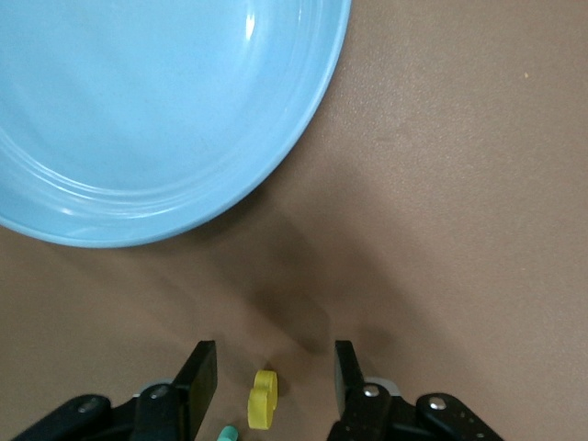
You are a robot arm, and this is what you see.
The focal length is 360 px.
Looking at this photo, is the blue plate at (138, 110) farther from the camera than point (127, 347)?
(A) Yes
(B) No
(B) No
